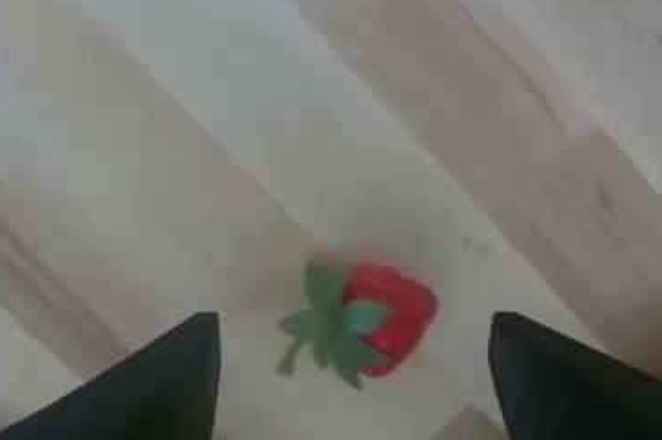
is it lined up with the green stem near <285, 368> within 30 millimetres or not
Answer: Nope
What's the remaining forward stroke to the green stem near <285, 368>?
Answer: 71 millimetres
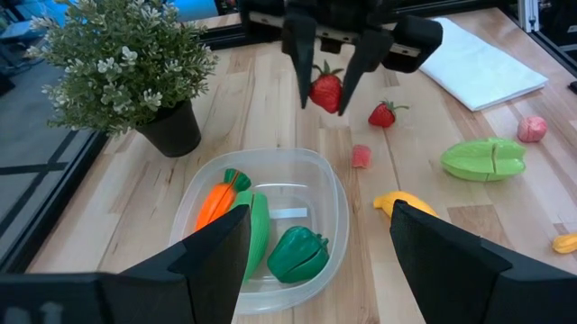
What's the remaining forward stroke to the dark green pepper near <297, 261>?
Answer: 115 millimetres
